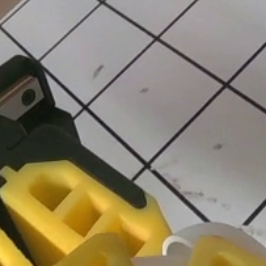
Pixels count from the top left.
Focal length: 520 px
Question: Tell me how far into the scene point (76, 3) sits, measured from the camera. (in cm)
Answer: 59.8cm

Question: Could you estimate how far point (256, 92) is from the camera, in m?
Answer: 0.443m

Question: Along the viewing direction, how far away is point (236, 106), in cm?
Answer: 44.4cm

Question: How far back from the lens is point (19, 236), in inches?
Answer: 5.7in

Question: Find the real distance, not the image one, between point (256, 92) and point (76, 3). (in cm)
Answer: 26.0cm

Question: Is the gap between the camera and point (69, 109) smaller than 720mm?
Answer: Yes

